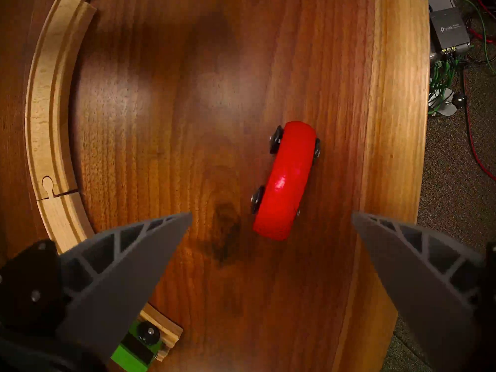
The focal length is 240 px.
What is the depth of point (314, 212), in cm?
17.2
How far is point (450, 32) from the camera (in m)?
0.532
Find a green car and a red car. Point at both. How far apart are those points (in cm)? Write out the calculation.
Green car: at (134, 354), depth ≈ 13.8 cm
Red car: at (283, 179), depth ≈ 13.4 cm
Offset in the image plane ≈ 16.4 cm
Depth offset = 13.8 − 13.4 = 0.4 cm
Total distance = √(offset in the image plane² + depth offset²) = √(16.4² + 0.4²) = 16.4 cm
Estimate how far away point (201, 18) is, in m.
0.162
